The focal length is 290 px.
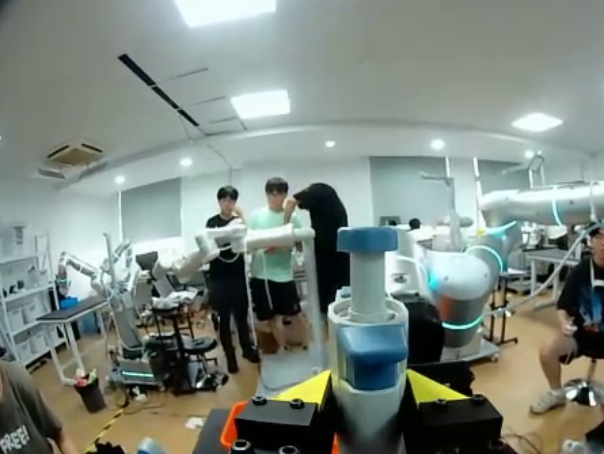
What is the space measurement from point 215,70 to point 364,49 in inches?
48.55

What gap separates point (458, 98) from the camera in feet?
9.185

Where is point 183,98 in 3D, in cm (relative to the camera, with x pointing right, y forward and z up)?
(-123.5, 252.5, 129.1)

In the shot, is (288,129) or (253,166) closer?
(288,129)

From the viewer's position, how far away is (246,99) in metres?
2.729

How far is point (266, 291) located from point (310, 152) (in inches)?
120.92

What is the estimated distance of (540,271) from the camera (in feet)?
11.817

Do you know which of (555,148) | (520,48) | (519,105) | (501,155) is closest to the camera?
(520,48)

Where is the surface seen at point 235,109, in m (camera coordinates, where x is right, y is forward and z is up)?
(-0.803, 3.047, 1.334)

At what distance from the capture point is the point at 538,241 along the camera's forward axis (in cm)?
356.5

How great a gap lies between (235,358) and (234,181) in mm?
3541

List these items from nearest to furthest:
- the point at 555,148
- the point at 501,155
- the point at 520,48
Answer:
the point at 520,48 < the point at 555,148 < the point at 501,155

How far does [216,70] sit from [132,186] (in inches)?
167.57

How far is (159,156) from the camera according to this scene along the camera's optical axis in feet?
12.791

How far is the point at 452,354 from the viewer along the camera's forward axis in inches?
73.15

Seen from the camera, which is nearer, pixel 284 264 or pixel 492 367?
pixel 492 367

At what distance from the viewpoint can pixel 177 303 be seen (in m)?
2.086

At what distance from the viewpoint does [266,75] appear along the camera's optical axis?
2.394 m

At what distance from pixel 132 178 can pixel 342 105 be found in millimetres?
3970

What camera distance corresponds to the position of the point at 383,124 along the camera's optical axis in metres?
3.704

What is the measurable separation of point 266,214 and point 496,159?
5.496m

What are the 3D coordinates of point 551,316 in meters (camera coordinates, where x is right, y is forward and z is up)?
(2.987, 2.392, -1.016)
